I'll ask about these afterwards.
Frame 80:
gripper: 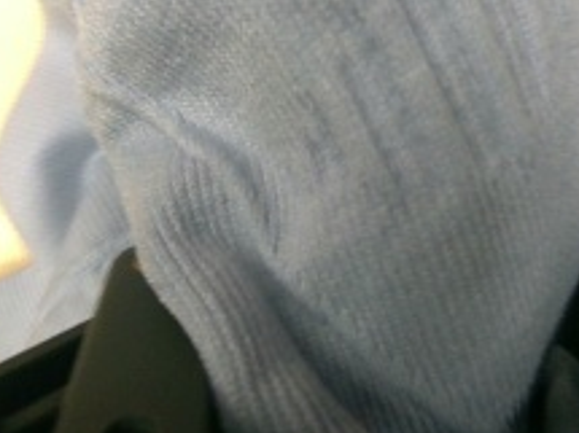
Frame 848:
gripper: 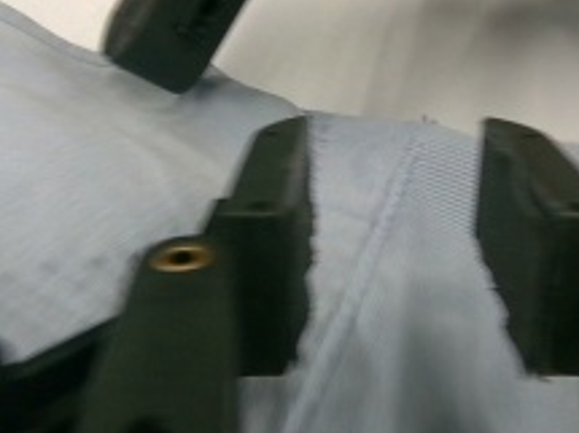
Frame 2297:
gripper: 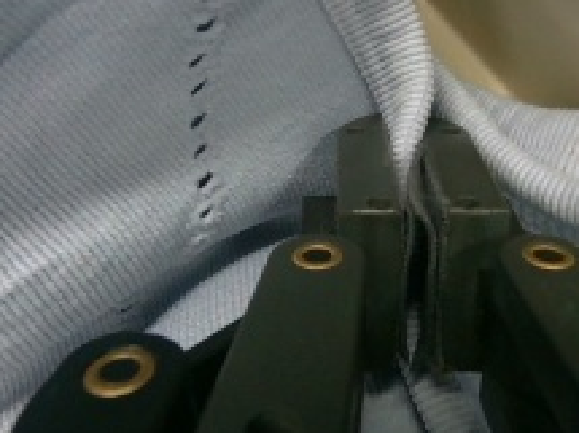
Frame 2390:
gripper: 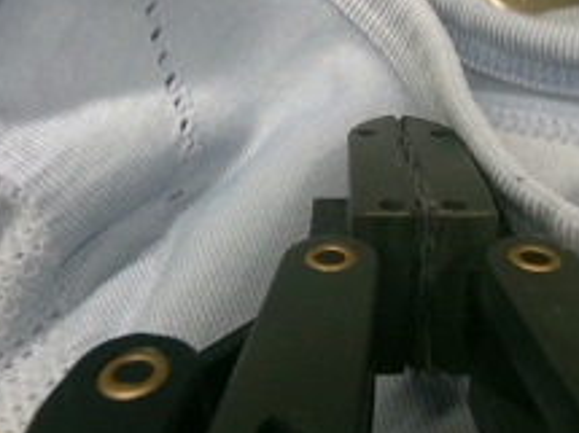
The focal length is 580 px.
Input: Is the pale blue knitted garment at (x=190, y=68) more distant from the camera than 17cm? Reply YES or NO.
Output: NO
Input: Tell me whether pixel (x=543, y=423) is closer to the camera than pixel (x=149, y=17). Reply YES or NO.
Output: YES
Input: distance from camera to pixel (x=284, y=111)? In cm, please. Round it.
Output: About 11cm.
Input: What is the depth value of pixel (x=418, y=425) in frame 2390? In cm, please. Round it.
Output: Depth: 9cm.
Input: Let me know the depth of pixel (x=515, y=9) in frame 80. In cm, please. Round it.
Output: Roughly 6cm.
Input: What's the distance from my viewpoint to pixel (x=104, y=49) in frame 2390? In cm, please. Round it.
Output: About 11cm from the camera.
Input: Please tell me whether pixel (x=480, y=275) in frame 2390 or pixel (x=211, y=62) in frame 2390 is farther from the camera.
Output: Pixel (x=211, y=62) in frame 2390 lies farther out.
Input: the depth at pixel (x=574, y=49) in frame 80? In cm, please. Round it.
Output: I'd say 7cm.
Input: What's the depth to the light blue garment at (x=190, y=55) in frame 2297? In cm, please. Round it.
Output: It's about 11cm away.
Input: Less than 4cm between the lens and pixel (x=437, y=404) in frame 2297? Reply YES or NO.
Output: NO
